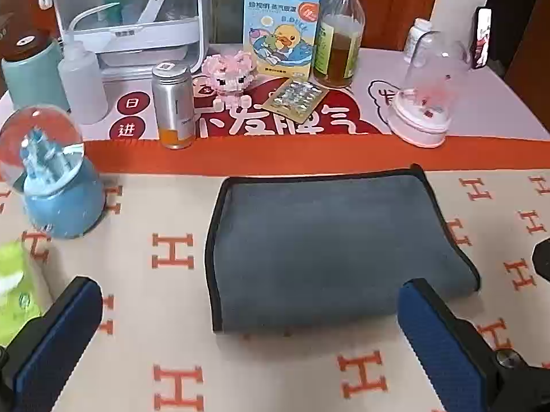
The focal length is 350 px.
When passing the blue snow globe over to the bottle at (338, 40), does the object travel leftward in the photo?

No

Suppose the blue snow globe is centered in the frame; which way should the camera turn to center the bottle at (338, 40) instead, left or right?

Right

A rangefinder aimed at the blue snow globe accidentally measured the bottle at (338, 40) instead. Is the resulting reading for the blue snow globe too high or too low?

Too high

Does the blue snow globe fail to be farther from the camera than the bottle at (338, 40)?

Yes

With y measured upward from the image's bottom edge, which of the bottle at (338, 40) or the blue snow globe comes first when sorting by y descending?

The bottle

